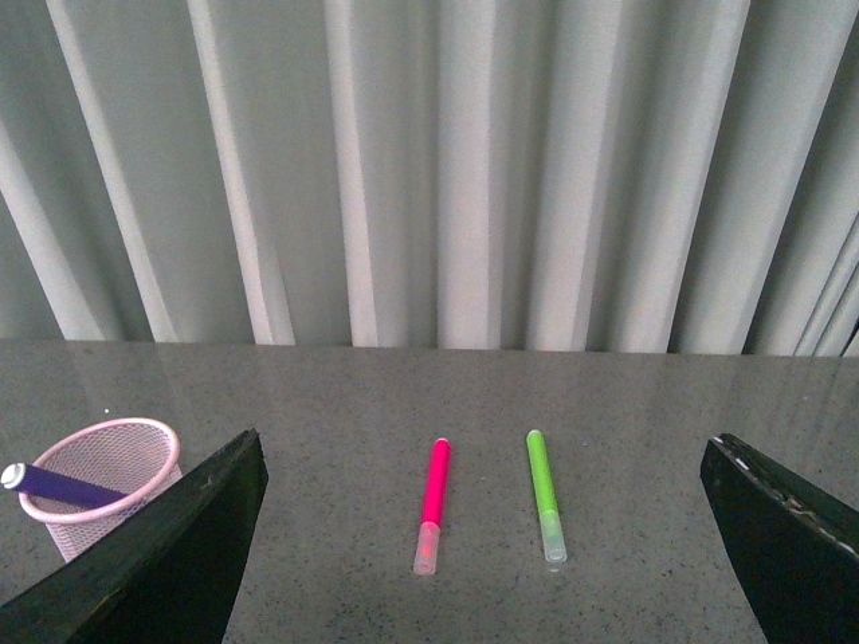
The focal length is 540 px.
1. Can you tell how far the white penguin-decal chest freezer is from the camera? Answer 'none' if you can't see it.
none
2. How should I move, left or right, to get my gripper in line with the purple pen located at 59,486? Answer 'none' if you can't see it.
Left
